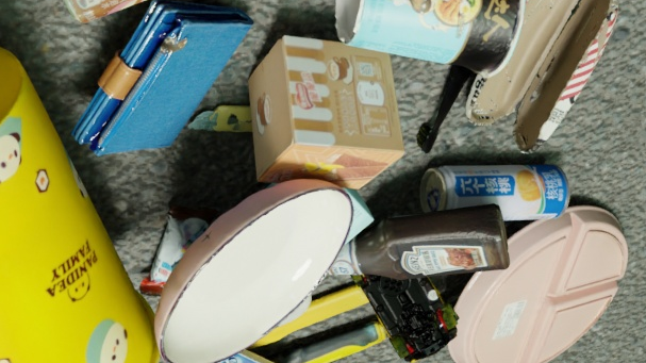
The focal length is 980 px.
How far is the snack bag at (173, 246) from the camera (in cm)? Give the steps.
Opposite edges: (206, 209), (144, 294)
Real size: about 9.5 cm
Size in pixels = sqrt((206 - 144)^2 + (294 - 209)^2) = 105 px
Depth = focal length * real size / size in pixels = 980 * 9.5 / 105 = 88.7 cm
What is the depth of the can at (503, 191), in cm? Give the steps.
Opposite edges: (419, 193), (569, 193)
Real size: about 14.2 cm
Size in pixels = 569 - 419 = 150 px
Depth = focal length * real size / size in pixels = 980 * 14.2 / 150 = 92.8 cm
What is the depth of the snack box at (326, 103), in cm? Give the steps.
Opposite edges: (250, 112), (398, 112)
Real size: about 11.7 cm
Size in pixels = 398 - 250 = 148 px
Depth = focal length * real size / size in pixels = 980 * 11.7 / 148 = 77.5 cm
